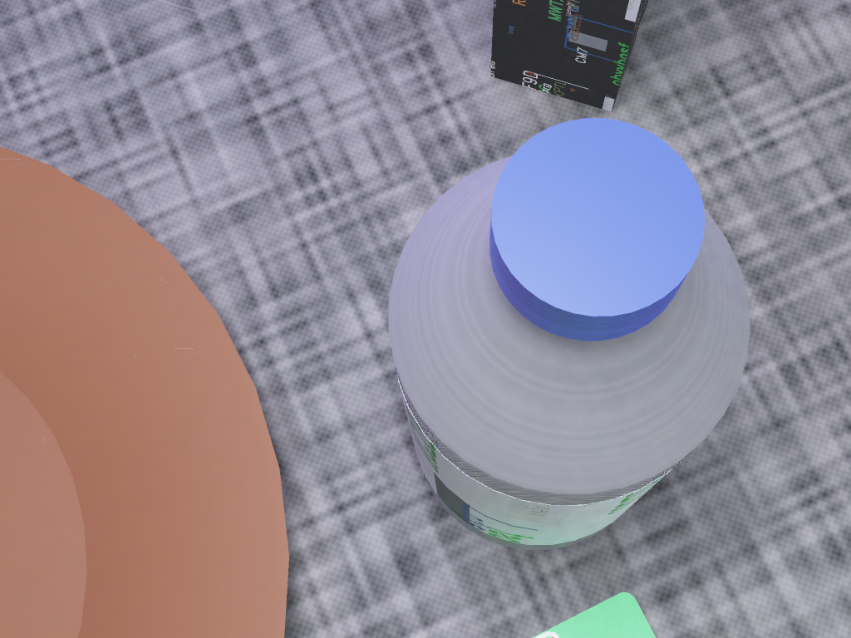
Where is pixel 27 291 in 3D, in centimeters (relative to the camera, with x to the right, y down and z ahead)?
(-11.1, -0.8, 32.2)

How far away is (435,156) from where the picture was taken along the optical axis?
341mm

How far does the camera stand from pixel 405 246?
0.700 ft

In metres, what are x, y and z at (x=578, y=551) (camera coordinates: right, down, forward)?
(0.041, 0.062, 0.307)

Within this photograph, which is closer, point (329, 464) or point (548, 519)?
point (548, 519)

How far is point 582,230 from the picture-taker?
0.531ft

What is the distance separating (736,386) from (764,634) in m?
0.123

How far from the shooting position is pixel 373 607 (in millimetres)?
305

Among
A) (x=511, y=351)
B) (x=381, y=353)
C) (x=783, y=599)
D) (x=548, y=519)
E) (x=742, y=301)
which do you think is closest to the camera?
(x=511, y=351)

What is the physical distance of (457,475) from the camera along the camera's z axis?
0.747 feet

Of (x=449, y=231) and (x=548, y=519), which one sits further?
(x=548, y=519)

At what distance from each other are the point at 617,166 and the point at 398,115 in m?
0.188

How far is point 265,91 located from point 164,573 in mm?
145

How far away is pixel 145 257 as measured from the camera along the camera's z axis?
32.0 cm

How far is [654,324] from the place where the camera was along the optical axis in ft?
0.586

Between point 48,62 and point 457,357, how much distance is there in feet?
0.719

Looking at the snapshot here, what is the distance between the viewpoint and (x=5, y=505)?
1.024 ft
